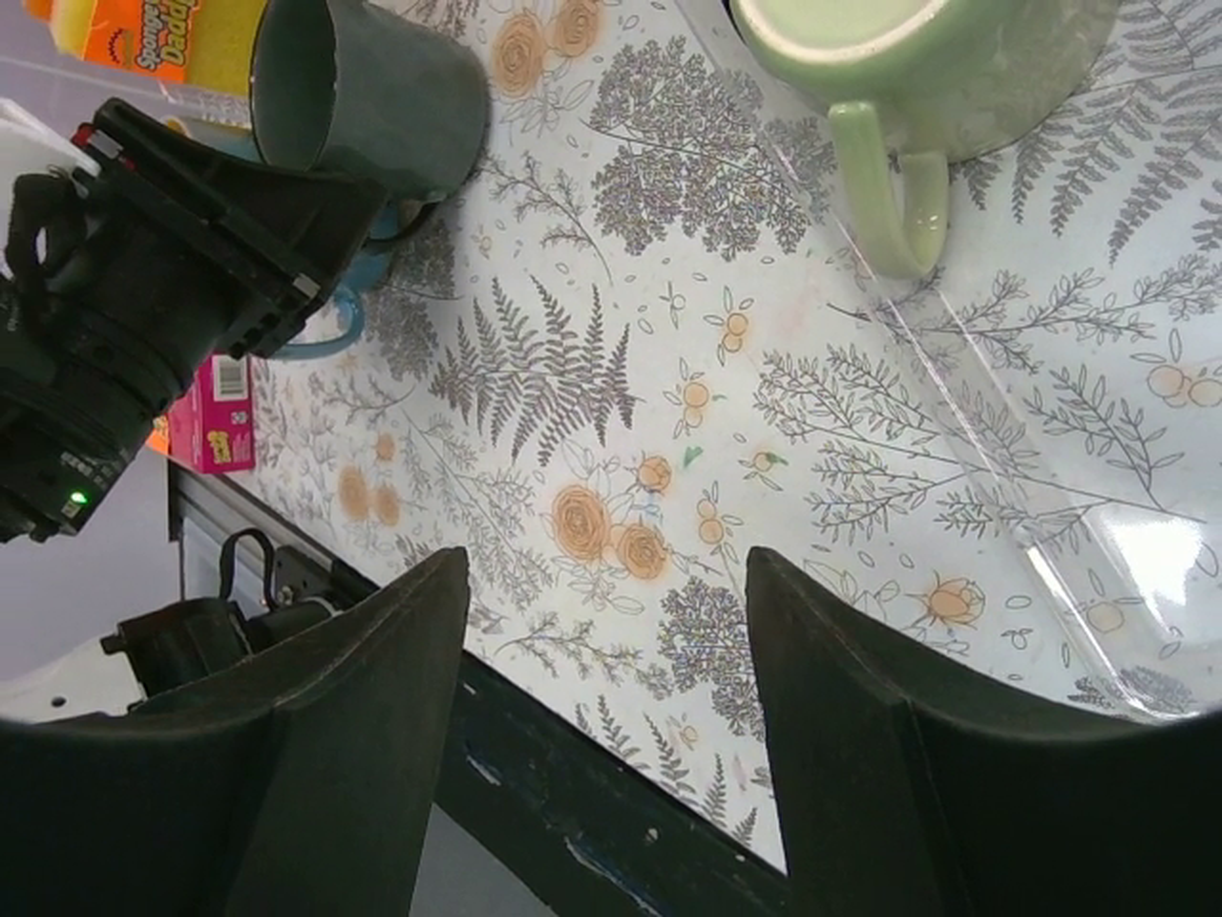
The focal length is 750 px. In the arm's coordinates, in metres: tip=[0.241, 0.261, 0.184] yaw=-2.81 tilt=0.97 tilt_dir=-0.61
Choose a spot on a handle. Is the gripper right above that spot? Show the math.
Handle: at (902, 243)
Going straight down, the gripper lands at: (911, 470)
Offset right in the image ≈ 0.011 m
Offset up in the image ≈ 0.075 m
Image right, in the arm's axes = (cos(yaw), sin(yaw)) = (cos(-2.81), sin(-2.81)) = (-0.946, -0.326)
Image up, in the arm's axes = (-sin(yaw), cos(yaw)) = (0.326, -0.946)
Move = offset right × image right + offset up × image up = 0.011 × (-0.946, -0.326) + 0.075 × (0.326, -0.946) = (0.014, -0.075) m
Target = tip + move = (0.241, 0.261) + (0.014, -0.075) = (0.255, 0.186) m
Distance to move = √(0.014² + (-0.075)²) = 0.076 m
Lined up (within 0.02 m)? 0.076 ≥ 0.02, so no
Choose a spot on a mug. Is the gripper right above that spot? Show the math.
Mug: at (936, 81)
Going straight down, the gripper lands at: (911, 470)
Offset right in the image ≈ 0.026 m
Offset up in the image ≈ 0.110 m
Image right, in the arm's axes = (cos(yaw), sin(yaw)) = (cos(-2.81), sin(-2.81)) = (-0.946, -0.326)
Image up, in the arm's axes = (-sin(yaw), cos(yaw)) = (0.326, -0.946)
Move = offset right × image right + offset up × image up = 0.026 × (-0.946, -0.326) + 0.110 × (0.326, -0.946) = (0.011, -0.113) m
Target = tip + move = (0.241, 0.261) + (0.011, -0.113) = (0.252, 0.148) m
Distance to move = √(0.011² + (-0.113)²) = 0.114 m
Lined up (within 0.02 m)? 0.114 ≥ 0.02, so no
